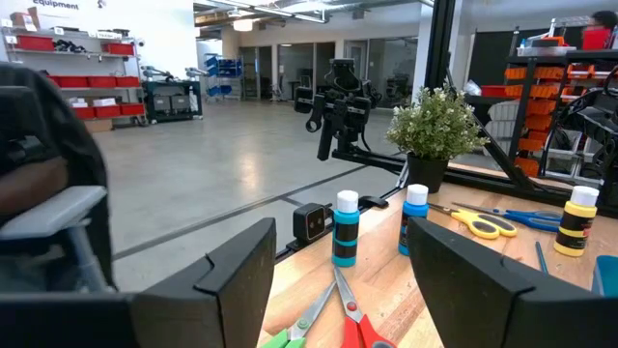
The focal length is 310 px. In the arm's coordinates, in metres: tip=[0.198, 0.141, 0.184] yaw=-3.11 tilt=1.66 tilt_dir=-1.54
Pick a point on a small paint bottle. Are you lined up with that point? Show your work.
Small paint bottle: at (415, 204)
Where the gripper would land if it went straight down: below the image
Error right in the image ≈ 0.137 m
Error up in the image ≈ 0.302 m
Image right, in the arm's axes = (cos(yaw), sin(yaw)) = (cos(-3.11), sin(-3.11)) = (-1.000, -0.032)
Image up, in the arm's axes = (-sin(yaw), cos(yaw)) = (0.032, -1.000)
Move = error right * image right + error up * image up = 0.137 * (-1.000, -0.032) + 0.302 * (0.032, -1.000) = (-0.127, -0.306) m
Goal = tip + move = (0.198, 0.141) + (-0.127, -0.306) = (0.071, -0.165) m
Length of the move = sqrt((-0.127)^2 + (-0.306)^2) = 0.331 m
Lined up (within 0.02 m)? 0.331 >= 0.02, so no
